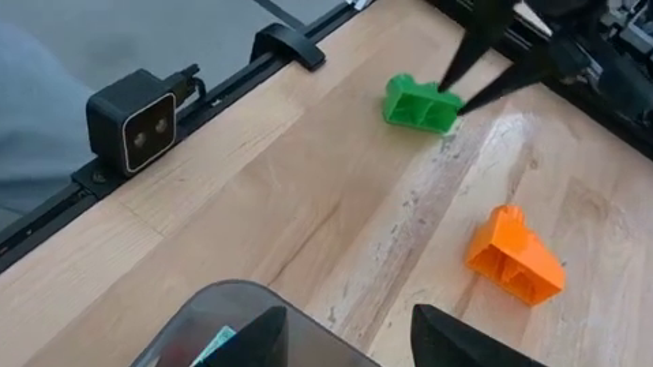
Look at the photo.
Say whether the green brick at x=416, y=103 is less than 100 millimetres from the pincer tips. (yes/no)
no
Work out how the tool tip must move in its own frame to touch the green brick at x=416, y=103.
85 millimetres right; 38 millimetres up; 307 millimetres forward
